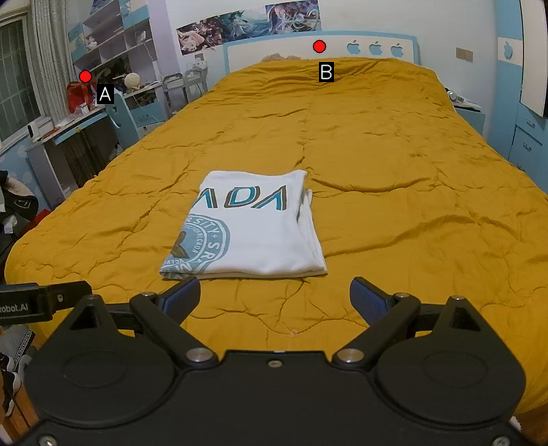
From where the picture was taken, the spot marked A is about 1.8 metres away.
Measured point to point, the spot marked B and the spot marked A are 2.4 metres apart.
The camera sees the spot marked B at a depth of 1.6 metres.
